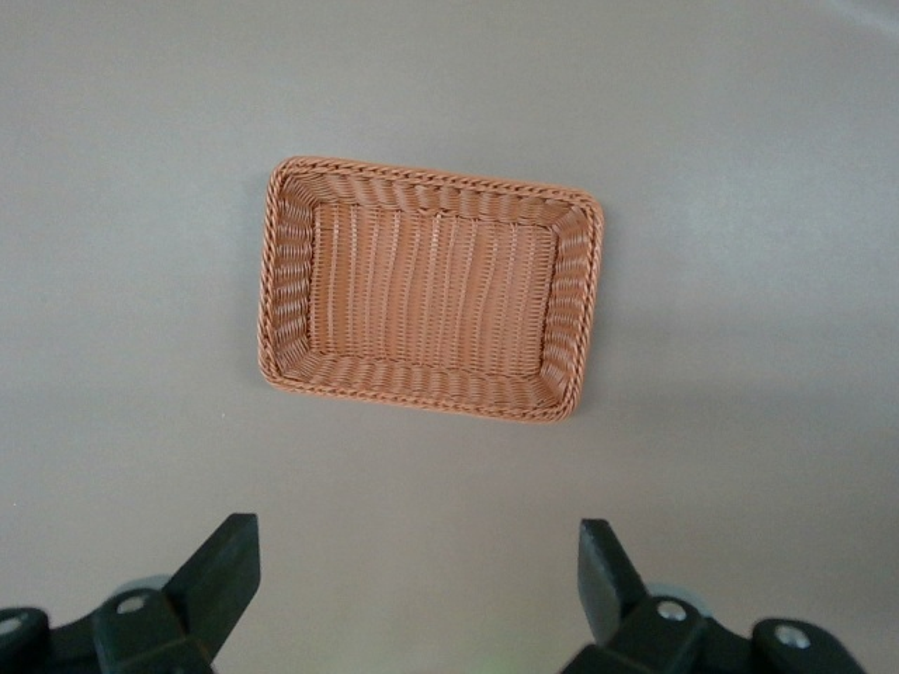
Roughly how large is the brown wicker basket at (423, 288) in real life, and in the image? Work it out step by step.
Actual span: about 34.4 cm
Edge pixels: (262, 269), (591, 310)
Span in pixels = sqrt((591 - 262)^2 + (310 - 269)^2) = 332 px
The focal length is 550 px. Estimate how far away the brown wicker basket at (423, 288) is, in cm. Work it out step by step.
Distance = focal length * actual span / span in pixels = 550 * 34.4 / 332 = 57.0 cm
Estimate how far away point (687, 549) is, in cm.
66.2
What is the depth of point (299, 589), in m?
0.683
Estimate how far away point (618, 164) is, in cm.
60.2
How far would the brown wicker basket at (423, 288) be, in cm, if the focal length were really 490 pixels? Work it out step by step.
Distance = focal length * actual span / span in pixels = 490 * 34.4 / 332 = 50.8 cm
